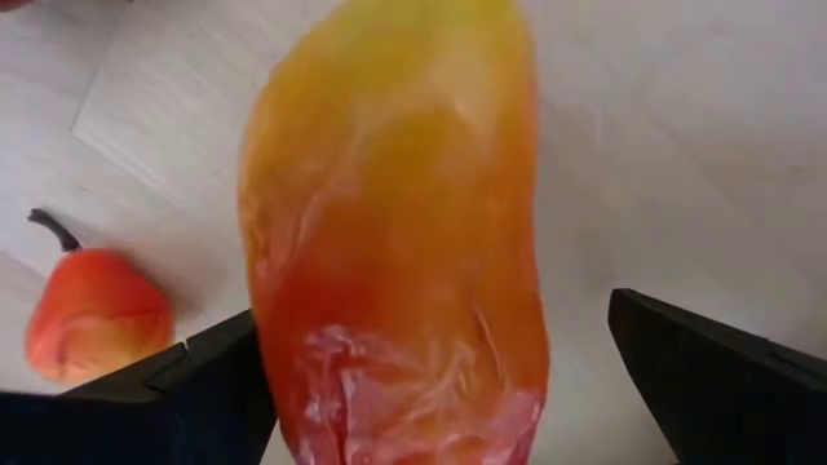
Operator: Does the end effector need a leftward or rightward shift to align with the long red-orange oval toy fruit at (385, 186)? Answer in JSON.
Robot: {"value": "left"}
